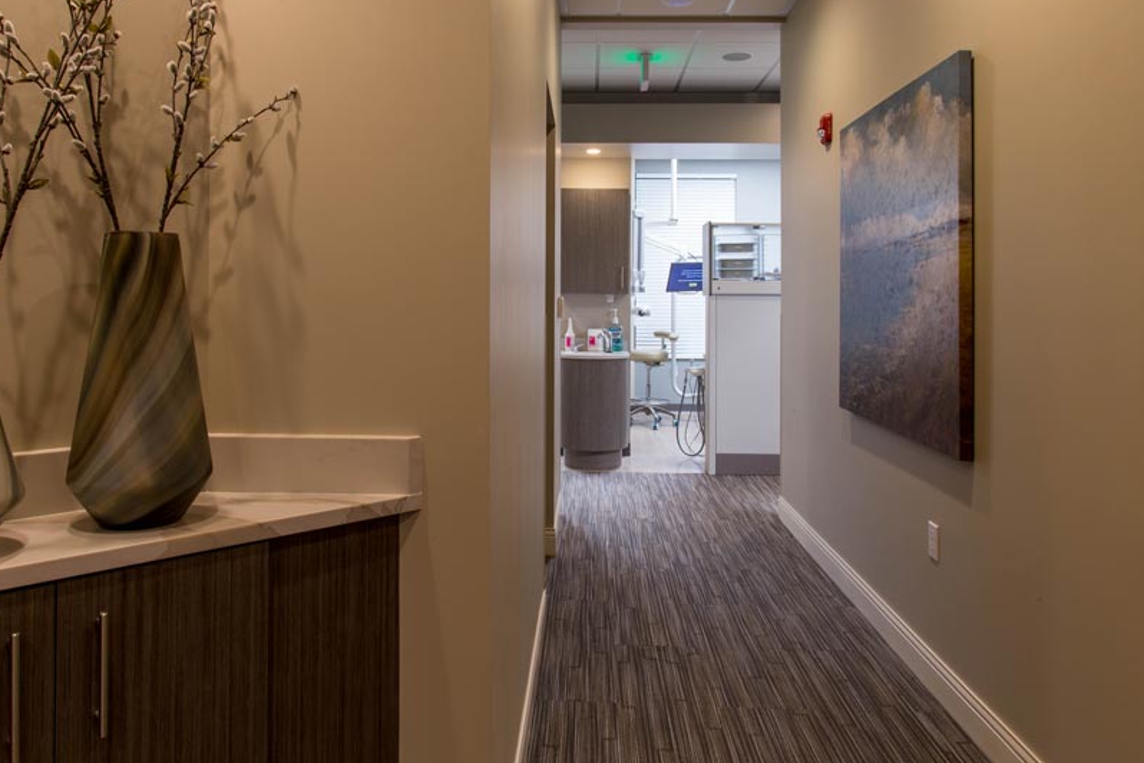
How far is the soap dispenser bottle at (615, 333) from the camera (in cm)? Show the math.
Opposite edges: (612, 308), (618, 352)
True size ≈ 34.1 cm
Apparent size = √((618 - 612)² + (352 - 308)²) = 44 px
Focal length ≈ 820 px
Distance = focal length × true size / apparent size = 820 × 34.1 / 44 = 635.5 cm
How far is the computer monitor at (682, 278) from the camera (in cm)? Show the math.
Opposite edges: (667, 276), (703, 276)
True size ≈ 34.1 cm
Apparent size = 703 - 667 = 36 px
Distance = focal length × true size / apparent size = 820 × 34.1 / 36 = 776.7 cm
